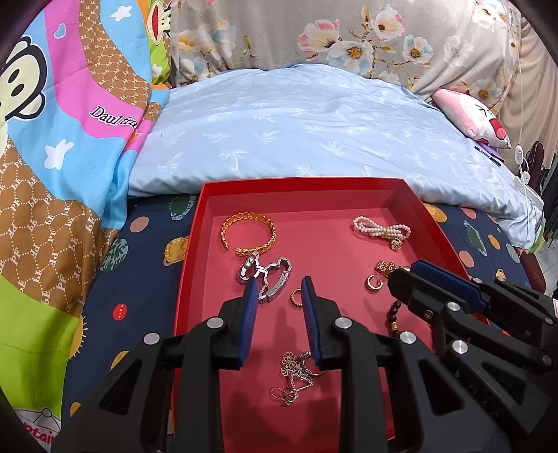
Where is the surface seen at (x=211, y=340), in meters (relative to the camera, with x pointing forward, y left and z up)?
(0.069, 0.025, -0.042)

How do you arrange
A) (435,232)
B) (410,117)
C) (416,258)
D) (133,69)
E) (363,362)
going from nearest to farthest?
(363,362)
(435,232)
(416,258)
(133,69)
(410,117)

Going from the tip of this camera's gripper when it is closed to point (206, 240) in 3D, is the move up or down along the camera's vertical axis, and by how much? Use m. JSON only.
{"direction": "up", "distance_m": 0.021}

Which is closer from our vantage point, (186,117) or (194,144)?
(194,144)

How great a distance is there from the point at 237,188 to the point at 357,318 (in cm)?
17.2

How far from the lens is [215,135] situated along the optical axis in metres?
0.310

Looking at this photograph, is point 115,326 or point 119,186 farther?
point 119,186

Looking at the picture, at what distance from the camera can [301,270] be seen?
0.649 ft

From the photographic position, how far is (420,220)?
8.04 inches

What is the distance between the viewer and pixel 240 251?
200mm

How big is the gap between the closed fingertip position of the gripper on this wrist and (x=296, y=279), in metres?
0.065

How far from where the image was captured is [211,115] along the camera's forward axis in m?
0.367

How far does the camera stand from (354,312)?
169mm

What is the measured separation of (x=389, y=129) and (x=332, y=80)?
47.9 centimetres

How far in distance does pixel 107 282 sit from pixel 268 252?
18.8 centimetres

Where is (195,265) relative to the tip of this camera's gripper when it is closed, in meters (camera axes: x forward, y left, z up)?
(0.035, 0.069, 0.003)

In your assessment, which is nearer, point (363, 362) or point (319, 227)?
point (363, 362)

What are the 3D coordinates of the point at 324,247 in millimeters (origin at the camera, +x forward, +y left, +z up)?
(217, -46, -22)

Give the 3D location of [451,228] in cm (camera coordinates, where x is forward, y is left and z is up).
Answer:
(24.1, -25.2, -0.2)

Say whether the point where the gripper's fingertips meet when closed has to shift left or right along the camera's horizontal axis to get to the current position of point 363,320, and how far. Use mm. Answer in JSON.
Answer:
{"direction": "right", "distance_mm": 74}

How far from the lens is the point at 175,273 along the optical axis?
0.629 ft

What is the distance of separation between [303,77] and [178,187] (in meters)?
0.754

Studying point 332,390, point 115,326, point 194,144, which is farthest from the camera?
point 194,144

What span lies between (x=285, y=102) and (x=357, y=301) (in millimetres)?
463

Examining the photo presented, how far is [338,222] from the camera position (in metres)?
0.240

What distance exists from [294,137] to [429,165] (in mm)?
240

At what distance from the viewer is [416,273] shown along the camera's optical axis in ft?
0.383
